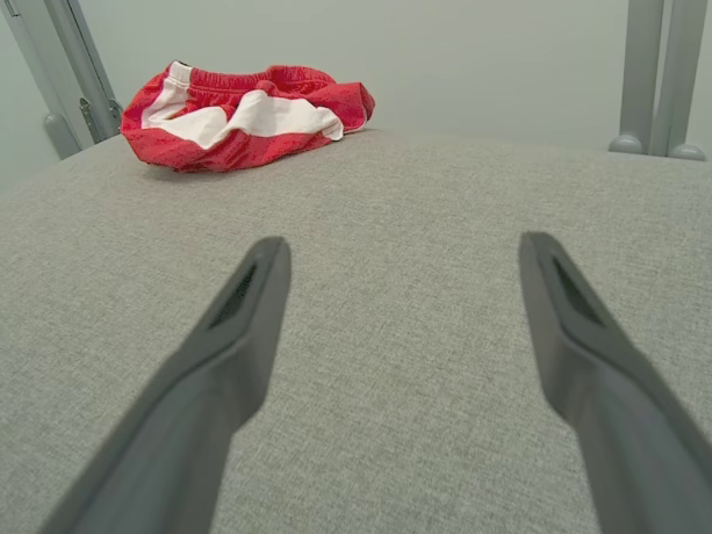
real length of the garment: 206 mm
